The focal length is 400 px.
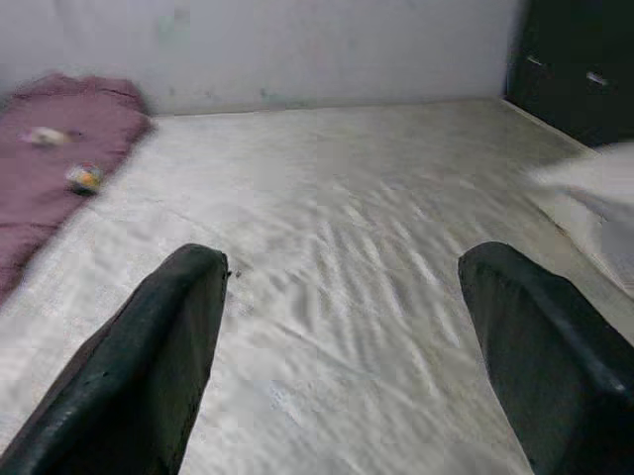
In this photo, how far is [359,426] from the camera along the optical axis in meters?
0.440

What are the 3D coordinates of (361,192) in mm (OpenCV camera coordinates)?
(92, -89, 867)

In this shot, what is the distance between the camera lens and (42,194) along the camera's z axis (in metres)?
0.849

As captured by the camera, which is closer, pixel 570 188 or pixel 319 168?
pixel 570 188

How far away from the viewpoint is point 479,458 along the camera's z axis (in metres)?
0.408

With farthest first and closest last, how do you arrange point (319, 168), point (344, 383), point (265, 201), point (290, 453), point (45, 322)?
point (319, 168), point (265, 201), point (45, 322), point (344, 383), point (290, 453)

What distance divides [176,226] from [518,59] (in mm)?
1161

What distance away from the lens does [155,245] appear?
2.401 feet

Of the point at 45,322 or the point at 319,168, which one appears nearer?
the point at 45,322

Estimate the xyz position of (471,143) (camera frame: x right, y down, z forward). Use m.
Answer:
(0.406, -0.239, 1.069)

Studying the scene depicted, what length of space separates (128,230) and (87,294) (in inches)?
7.11

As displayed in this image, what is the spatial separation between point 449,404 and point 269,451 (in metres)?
0.205

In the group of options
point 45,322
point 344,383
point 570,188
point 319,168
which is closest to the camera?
point 344,383

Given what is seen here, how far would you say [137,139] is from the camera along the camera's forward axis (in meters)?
1.147

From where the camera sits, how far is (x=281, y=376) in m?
0.495

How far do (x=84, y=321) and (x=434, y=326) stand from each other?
0.500 m

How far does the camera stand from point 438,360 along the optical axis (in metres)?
0.506

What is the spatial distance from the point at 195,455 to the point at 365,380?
20.4cm

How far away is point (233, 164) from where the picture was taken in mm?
1001

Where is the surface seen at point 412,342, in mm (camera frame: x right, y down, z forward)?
(124, 143, 530)

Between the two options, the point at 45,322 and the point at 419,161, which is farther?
the point at 419,161

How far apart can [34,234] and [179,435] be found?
0.827 meters

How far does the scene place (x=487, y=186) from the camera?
2.867ft
